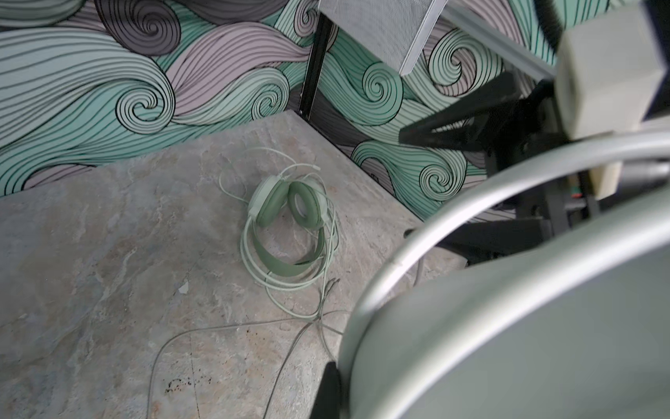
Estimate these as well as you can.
- How much more depth does the spot at pixel (301, 173) have than the spot at pixel (196, 387)?
- 0.352 m
- How far does the spot at pixel (201, 310) lie from the point of view of this shot?
- 0.444 m
- Please tell me the depth of the spot at pixel (528, 68) as seen from the camera.
- 0.536 m
- farther from camera: the spot at pixel (287, 30) than the spot at pixel (199, 258)? True or false?
- True
- What's the distance to the spot at pixel (95, 163) from the camera position?
- 0.562 m
- The spot at pixel (201, 310) is how far from the spot at pixel (95, 163)?
- 0.381 m
